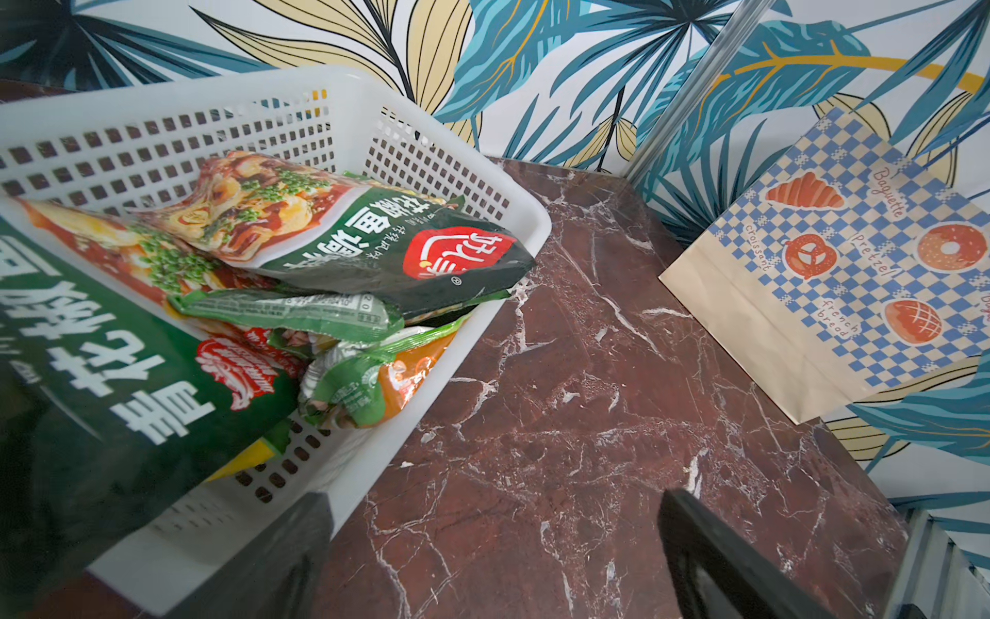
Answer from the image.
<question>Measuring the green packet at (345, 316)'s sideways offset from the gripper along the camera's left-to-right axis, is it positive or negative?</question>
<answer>negative</answer>
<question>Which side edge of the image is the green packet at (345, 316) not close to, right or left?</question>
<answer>right</answer>
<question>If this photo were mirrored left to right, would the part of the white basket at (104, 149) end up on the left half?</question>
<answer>no</answer>
